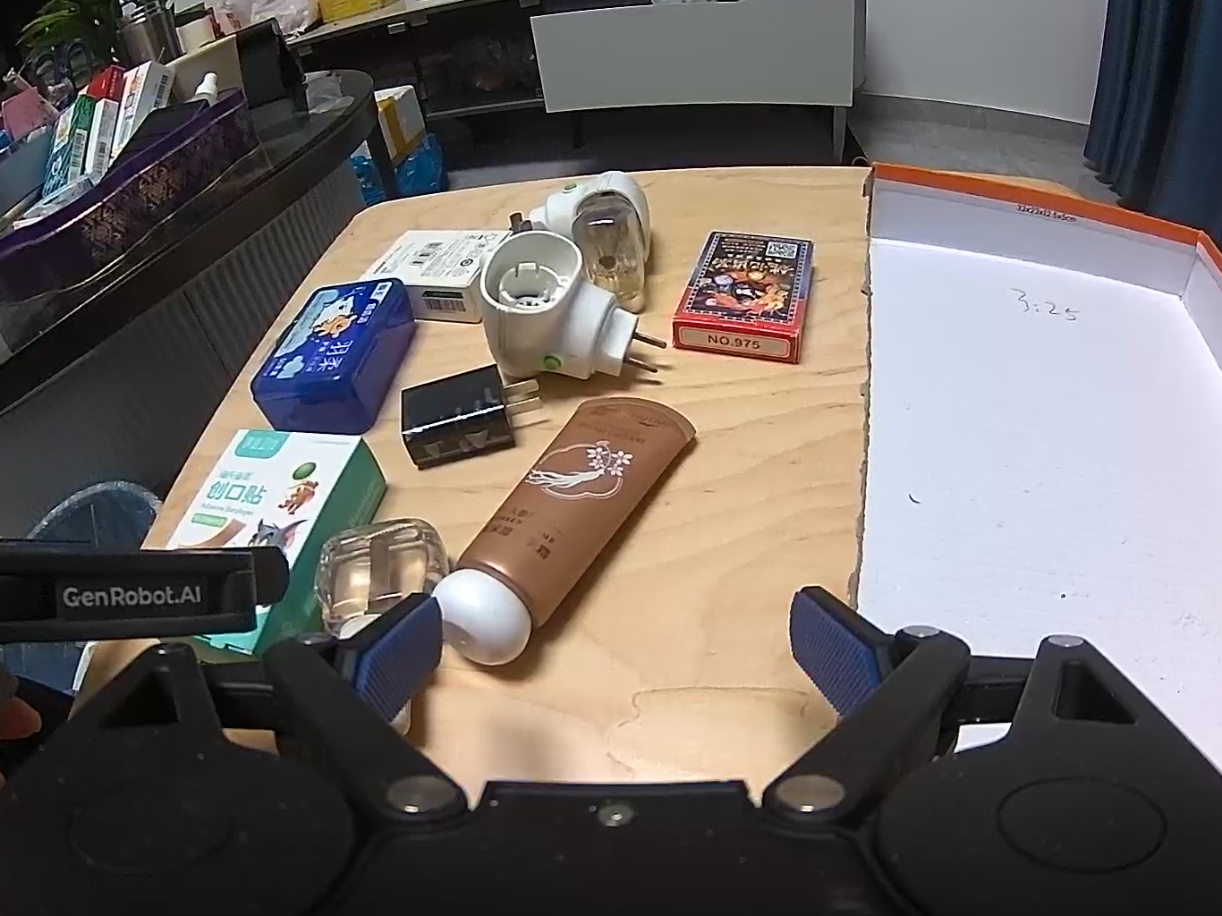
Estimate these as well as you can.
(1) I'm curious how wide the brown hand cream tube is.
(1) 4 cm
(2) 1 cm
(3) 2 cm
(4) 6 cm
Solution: 1
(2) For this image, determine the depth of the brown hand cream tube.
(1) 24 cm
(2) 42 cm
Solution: 1
